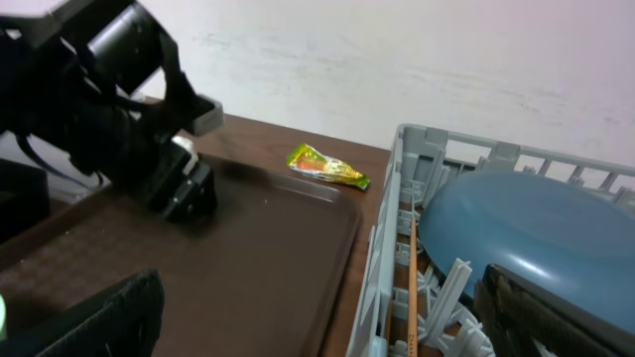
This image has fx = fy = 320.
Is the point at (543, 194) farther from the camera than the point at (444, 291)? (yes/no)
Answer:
Yes.
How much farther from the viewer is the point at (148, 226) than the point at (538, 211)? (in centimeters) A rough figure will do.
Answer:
8 cm.
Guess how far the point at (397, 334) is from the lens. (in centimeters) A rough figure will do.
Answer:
27 cm.
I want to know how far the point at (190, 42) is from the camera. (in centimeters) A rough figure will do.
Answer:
64 cm.
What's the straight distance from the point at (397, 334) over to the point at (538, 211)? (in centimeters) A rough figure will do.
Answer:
16 cm.
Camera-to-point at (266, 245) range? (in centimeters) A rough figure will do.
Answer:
35 cm.
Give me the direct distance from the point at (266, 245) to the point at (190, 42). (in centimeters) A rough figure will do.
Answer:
49 cm.
